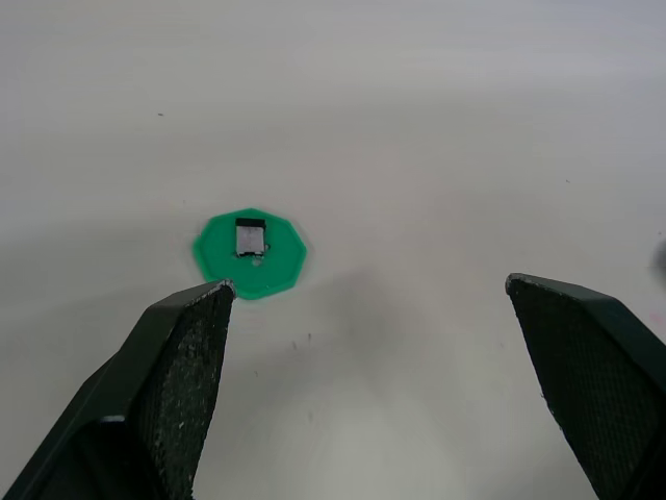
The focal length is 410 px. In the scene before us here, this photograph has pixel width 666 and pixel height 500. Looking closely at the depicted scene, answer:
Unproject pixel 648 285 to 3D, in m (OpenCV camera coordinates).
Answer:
(0.168, 0.020, 0.215)

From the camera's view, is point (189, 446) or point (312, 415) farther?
point (312, 415)

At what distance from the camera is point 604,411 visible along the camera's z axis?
6.8 cm

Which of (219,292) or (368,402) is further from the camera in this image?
(368,402)

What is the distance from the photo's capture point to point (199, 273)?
174 mm

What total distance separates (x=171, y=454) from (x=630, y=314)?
0.082 metres

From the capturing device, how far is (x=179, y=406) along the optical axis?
6.8 cm

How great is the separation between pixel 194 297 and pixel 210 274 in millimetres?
89

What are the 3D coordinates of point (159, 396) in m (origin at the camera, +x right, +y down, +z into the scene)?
(-0.027, 0.022, 0.062)

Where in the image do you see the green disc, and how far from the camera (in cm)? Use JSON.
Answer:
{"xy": [250, 253], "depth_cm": 17.5}

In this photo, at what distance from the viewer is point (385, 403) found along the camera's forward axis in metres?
0.149

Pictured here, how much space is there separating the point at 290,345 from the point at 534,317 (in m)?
0.095

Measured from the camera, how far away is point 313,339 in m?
0.164

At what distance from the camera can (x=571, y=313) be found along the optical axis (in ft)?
0.251

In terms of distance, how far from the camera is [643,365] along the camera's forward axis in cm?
6.1

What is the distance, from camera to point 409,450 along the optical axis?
0.139 m

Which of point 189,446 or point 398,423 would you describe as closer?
point 189,446
